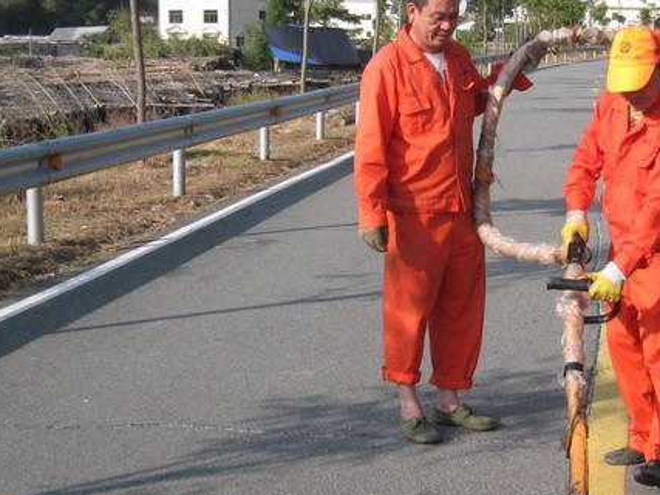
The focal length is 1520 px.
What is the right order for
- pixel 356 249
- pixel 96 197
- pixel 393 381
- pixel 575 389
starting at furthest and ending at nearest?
pixel 96 197
pixel 356 249
pixel 393 381
pixel 575 389

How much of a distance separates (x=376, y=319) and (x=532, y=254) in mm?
3184

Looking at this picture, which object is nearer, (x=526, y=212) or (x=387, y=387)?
(x=387, y=387)

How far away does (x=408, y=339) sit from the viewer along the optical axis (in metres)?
6.41

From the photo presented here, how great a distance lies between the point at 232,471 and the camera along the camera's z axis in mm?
5945

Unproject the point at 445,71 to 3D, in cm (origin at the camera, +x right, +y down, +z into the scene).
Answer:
(49, -73, 636)

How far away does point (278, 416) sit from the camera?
6744mm

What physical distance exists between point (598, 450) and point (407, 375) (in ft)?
2.83

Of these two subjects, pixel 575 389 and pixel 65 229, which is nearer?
pixel 575 389

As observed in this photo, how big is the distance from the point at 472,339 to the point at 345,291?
3443 millimetres

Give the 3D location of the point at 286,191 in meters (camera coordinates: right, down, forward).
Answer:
(-0.44, -0.58, 15.87)

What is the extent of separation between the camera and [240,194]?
1555 centimetres

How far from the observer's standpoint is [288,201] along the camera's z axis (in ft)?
49.0

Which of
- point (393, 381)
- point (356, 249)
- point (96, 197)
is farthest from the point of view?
point (96, 197)

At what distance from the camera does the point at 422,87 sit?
6310 millimetres

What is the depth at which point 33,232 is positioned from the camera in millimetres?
11544

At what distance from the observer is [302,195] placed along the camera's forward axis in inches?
610

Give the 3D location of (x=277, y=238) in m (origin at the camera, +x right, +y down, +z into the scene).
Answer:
(-0.42, -0.07, 12.32)

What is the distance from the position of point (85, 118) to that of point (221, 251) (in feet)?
50.4

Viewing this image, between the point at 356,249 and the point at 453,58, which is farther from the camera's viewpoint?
the point at 356,249

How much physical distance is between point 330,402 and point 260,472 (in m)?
1.12

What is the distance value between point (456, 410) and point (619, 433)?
70 cm

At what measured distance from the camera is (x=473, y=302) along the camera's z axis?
653 centimetres
